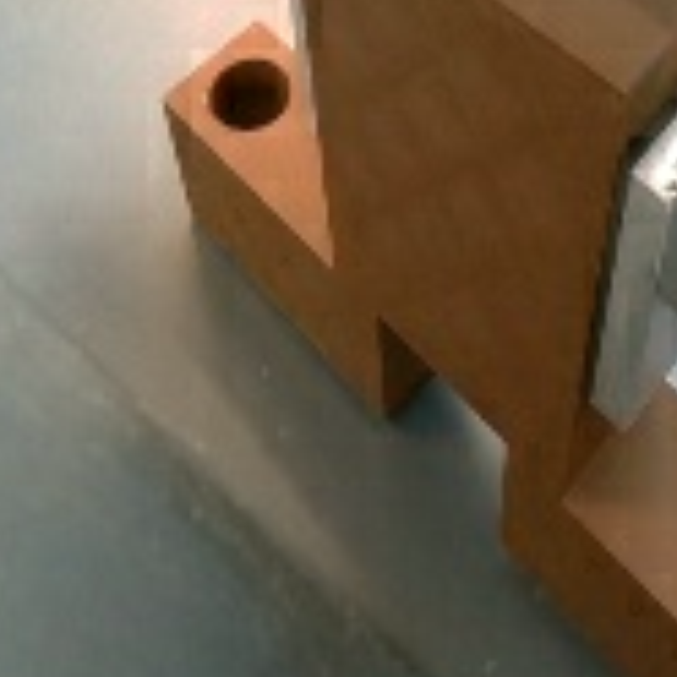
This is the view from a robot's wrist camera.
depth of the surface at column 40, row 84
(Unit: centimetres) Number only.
26.0

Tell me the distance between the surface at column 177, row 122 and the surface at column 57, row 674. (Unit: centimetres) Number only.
11.2

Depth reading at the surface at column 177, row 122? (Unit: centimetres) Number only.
21.3

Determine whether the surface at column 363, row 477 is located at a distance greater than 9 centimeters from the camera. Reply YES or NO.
YES

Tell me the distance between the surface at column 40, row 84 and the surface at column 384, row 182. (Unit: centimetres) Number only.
14.9

